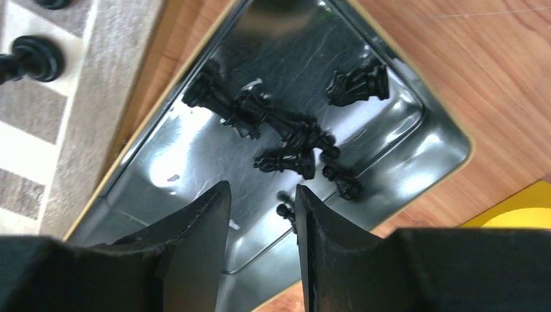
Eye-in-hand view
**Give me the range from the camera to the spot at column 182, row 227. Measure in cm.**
8.5 centimeters

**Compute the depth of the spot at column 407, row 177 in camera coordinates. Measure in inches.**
5.7 inches

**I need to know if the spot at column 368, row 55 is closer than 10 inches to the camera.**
yes

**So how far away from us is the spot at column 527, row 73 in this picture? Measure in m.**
0.148 meters

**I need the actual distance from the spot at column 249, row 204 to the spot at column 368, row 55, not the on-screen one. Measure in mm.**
118 millimeters

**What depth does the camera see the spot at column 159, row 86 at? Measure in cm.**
15.6 centimeters

